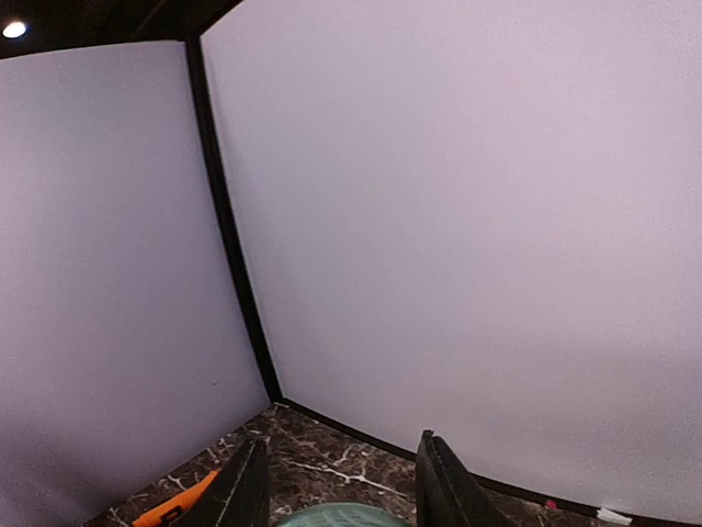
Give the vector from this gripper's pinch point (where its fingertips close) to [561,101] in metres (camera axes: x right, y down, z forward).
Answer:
(0.253, -0.239, 0.260)

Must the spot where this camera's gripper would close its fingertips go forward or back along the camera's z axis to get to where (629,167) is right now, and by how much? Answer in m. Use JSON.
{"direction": "forward", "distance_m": 0.232}

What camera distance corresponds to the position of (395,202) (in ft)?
1.823

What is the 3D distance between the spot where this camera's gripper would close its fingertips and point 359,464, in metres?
0.681

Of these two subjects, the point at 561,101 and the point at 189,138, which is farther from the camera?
the point at 189,138

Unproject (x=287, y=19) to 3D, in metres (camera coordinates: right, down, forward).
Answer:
(-0.095, -0.438, 0.571)

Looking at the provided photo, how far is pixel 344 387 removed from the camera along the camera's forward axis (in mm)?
781

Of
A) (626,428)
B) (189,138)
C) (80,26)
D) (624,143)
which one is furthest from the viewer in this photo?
(80,26)

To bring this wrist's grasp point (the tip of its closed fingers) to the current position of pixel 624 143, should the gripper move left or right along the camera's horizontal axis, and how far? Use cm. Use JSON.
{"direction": "right", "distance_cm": 31.4}

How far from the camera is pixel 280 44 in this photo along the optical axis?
60.2 cm

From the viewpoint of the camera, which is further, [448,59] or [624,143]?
[448,59]

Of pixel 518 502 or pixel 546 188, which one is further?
pixel 518 502

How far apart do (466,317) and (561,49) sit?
0.388 m

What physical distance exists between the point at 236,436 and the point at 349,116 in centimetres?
74.4

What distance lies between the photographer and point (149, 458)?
721 millimetres

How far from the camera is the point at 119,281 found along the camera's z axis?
0.677 m

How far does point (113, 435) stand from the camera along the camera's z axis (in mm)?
660

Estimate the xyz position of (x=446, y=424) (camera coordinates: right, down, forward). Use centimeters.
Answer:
(19.2, 28.9, 62.1)

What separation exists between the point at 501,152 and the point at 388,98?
183mm

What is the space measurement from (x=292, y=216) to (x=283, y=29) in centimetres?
36.0

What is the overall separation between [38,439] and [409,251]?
0.808m

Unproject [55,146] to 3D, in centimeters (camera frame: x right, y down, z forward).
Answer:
(-54.6, -22.5, 55.1)

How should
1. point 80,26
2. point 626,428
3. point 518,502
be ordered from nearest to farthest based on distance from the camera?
1. point 626,428
2. point 518,502
3. point 80,26

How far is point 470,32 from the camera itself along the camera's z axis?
0.393 m

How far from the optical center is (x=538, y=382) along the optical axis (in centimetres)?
48.1

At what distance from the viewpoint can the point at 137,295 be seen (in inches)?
27.95

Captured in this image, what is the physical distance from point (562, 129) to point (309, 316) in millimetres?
589
